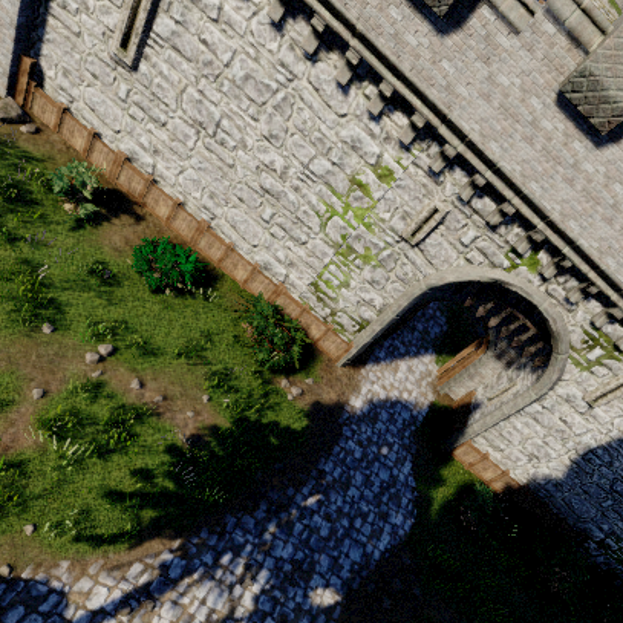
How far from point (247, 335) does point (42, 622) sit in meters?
8.40

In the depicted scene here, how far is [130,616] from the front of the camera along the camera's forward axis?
9.83m

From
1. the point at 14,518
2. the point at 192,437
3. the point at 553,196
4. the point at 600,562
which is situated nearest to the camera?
the point at 14,518

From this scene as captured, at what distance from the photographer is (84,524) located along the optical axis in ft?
34.3

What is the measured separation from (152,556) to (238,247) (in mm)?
9096

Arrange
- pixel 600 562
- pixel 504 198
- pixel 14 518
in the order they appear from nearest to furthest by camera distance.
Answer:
pixel 14 518, pixel 504 198, pixel 600 562

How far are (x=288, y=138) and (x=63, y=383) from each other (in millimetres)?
8126

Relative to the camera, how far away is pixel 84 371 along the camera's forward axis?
1241 cm

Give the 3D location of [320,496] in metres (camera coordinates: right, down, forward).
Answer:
(0.31, 5.17, 13.42)

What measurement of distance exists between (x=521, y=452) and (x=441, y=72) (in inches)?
477

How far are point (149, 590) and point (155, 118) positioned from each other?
12.0m

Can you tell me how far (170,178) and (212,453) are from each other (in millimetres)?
8339

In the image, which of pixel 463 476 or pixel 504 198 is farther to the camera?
pixel 463 476

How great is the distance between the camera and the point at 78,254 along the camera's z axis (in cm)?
1431

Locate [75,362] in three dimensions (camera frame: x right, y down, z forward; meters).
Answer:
(-5.44, 1.24, 12.45)

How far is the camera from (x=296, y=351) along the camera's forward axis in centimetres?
1512

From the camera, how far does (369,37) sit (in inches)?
428

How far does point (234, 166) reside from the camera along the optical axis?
1461 centimetres

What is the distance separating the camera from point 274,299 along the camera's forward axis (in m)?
16.3

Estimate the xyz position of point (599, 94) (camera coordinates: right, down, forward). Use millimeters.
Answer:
(5658, -4258, 9155)

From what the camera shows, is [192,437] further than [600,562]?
No

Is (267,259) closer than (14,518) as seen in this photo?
No

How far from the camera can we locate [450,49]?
34.0 feet
